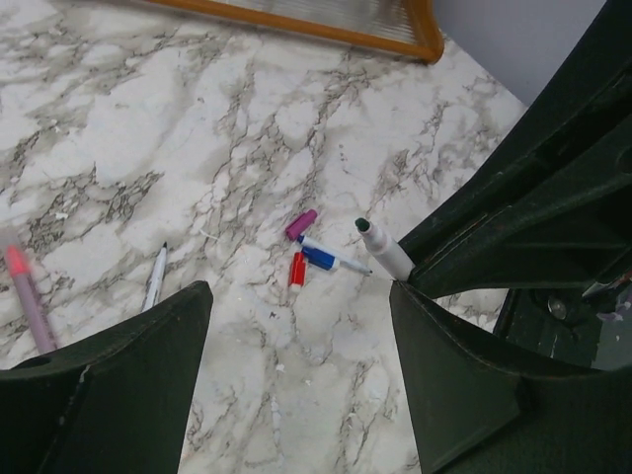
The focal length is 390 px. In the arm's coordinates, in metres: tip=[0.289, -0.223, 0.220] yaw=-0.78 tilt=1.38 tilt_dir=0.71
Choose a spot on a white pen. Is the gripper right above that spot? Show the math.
White pen: at (161, 261)
Where the gripper would land: (220, 373)
Offset right in the image: about -0.060 m
Offset up in the image: about 0.087 m
Image right, in the arm's axes = (cos(yaw), sin(yaw)) = (cos(-0.78), sin(-0.78)) = (0.711, -0.703)
Image up, in the arm's axes = (-sin(yaw), cos(yaw)) = (0.703, 0.711)
Move = offset right * image right + offset up * image up = -0.060 * (0.711, -0.703) + 0.087 * (0.703, 0.711) = (0.019, 0.104) m
Goal = tip + move = (0.289, -0.223) + (0.019, 0.104) = (0.308, -0.119) m
Length of the move = sqrt(0.019^2 + 0.104^2) = 0.106 m
Lined up (within 0.02 m)? 0.106 >= 0.02, so no
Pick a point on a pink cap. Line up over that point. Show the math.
Pink cap: at (306, 219)
Where the gripper would land: (220, 373)
Offset right in the image: about 0.068 m
Offset up in the image: about 0.152 m
Image right, in the arm's axes = (cos(yaw), sin(yaw)) = (cos(-0.78), sin(-0.78)) = (0.711, -0.703)
Image up, in the arm's axes = (-sin(yaw), cos(yaw)) = (0.703, 0.711)
Move = offset right * image right + offset up * image up = 0.068 * (0.711, -0.703) + 0.152 * (0.703, 0.711) = (0.155, 0.060) m
Goal = tip + move = (0.289, -0.223) + (0.155, 0.060) = (0.444, -0.163) m
Length of the move = sqrt(0.155^2 + 0.060^2) = 0.166 m
Already lined up (within 0.02 m)? 0.166 >= 0.02, so no
